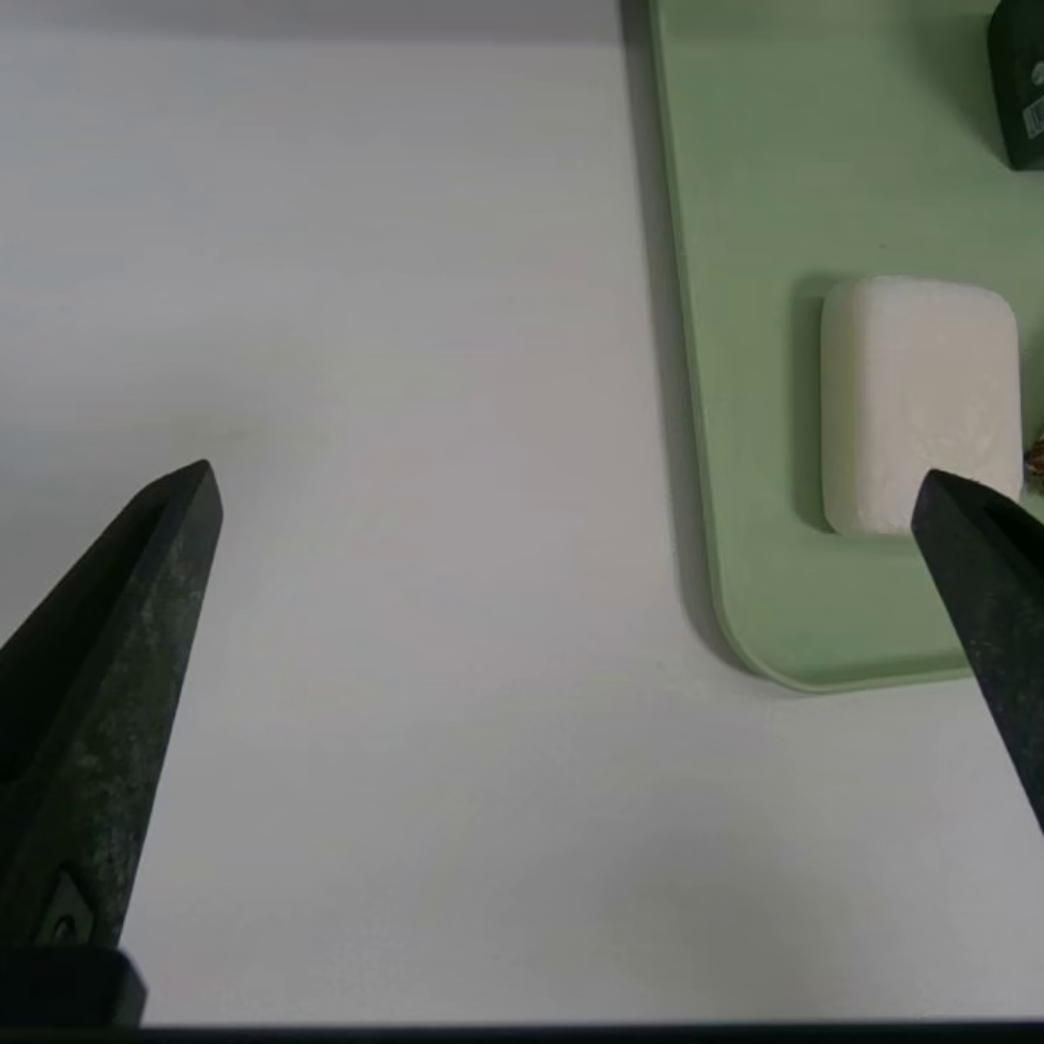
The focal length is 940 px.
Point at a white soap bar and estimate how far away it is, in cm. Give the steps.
Location: (922, 403)
Edges: (823, 407), (1020, 402)
Size in pixels = sqrt((1020 - 823)**2 + (407 - 402)**2) = 197 px
True size ~ 6.4 cm
Depth = focal length * true size / size in pixels = 940 * 6.4 / 197 = 30.5 cm
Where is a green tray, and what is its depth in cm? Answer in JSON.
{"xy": [838, 176], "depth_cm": 32.9}
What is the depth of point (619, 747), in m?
0.291
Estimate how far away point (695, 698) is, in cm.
29.8
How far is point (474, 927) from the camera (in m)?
0.276
